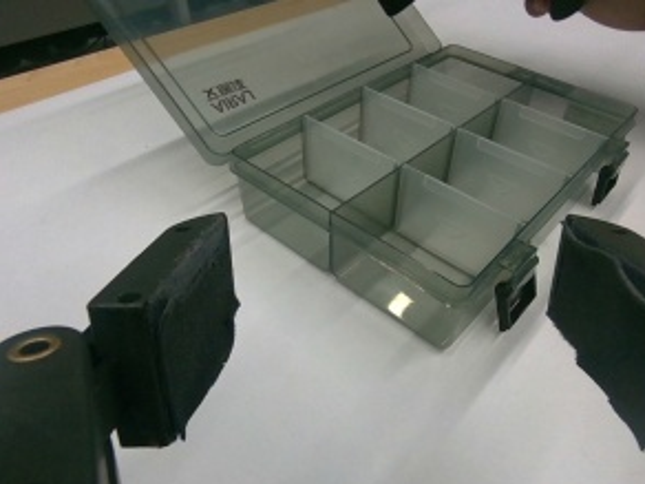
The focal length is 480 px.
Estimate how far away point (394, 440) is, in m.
0.172
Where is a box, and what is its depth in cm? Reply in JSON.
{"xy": [434, 211], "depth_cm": 22.3}
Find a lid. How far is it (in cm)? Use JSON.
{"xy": [244, 60], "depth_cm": 25.9}
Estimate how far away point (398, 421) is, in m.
0.177
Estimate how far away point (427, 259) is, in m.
0.238
